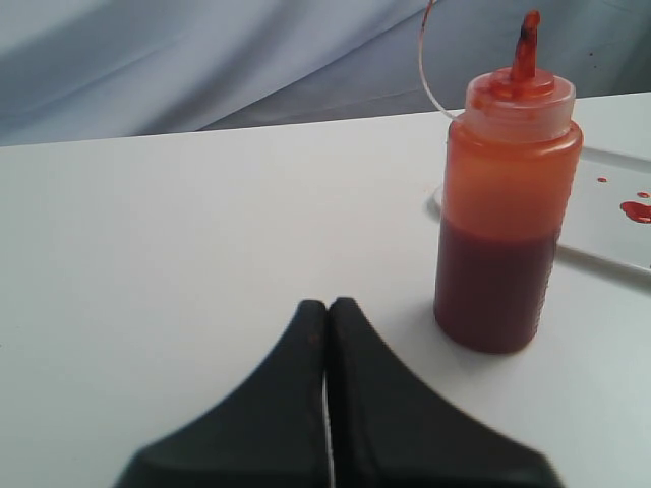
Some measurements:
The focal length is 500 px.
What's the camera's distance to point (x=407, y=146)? 61.4 cm
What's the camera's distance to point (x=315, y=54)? 116.7 cm
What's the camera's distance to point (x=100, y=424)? 32.0 cm
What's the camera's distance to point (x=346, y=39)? 116.8 cm
